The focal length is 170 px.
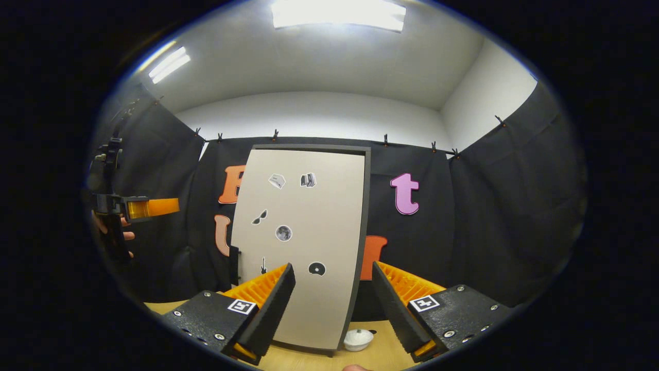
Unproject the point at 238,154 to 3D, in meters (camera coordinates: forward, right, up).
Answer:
(1.034, -0.668, 0.286)

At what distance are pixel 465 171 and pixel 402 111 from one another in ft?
4.659

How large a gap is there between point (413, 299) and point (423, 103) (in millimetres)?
2613

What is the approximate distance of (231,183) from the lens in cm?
95.5

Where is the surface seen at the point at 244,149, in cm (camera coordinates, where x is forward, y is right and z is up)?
(105.4, -62.6, 33.5)

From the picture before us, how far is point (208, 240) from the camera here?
0.856 m

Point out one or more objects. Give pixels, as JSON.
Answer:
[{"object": "small white dish", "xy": [357, 339]}]

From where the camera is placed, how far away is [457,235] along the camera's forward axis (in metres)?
0.773

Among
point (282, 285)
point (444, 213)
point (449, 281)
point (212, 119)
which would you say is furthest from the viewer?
point (212, 119)

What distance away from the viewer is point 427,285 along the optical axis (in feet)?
0.265

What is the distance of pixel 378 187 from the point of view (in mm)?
1018

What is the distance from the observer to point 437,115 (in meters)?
1.765

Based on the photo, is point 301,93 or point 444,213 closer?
point 444,213

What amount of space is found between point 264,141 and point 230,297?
1.196 meters

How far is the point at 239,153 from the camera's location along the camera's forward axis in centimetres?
103.8

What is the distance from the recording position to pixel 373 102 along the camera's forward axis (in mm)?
1834

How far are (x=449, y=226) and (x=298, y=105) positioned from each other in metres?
2.039

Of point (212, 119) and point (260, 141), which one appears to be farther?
point (212, 119)
